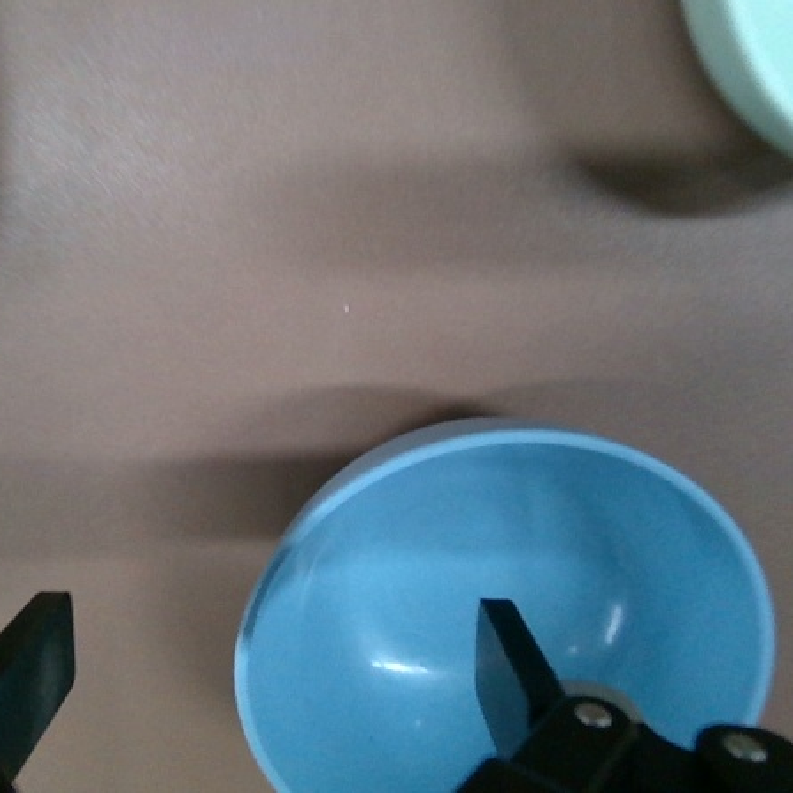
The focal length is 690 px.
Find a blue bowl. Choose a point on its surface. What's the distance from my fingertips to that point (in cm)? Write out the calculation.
Where the fingertips would meet: at (275, 635), depth ~ 16.4 cm
Blue bowl: at (638, 585), depth ~ 20.6 cm
Forward = object depth - fingertip depth = 20.6 - 16.4 = 4.2 cm
Right of the fingertips ~ 10.7 cm
Down from the fingertips ~ 0.1 cm
Distance = sqrt(forward**2 + right**2 + down**2) = sqrt(4.2**2 + 10.7**2 + 0.1**2) = 11.5 cm
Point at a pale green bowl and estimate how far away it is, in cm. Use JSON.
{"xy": [783, 15], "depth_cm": 17.1}
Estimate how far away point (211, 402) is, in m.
0.21
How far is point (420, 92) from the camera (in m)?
0.19
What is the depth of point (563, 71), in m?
0.18
